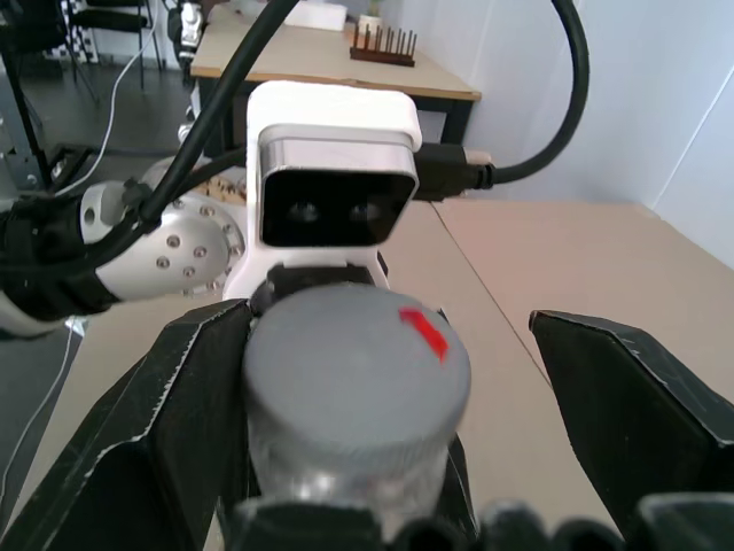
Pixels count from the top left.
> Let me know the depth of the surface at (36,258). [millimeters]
Depth: 196 millimeters.
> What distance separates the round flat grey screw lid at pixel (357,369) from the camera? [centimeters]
I'd estimate 8.8 centimeters.
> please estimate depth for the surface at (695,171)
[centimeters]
I'd say 69.1 centimeters.
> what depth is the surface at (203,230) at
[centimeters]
I'd estimate 20.5 centimeters.
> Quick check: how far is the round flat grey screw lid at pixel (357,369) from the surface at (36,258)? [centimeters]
18.0 centimeters
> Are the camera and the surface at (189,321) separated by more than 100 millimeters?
no
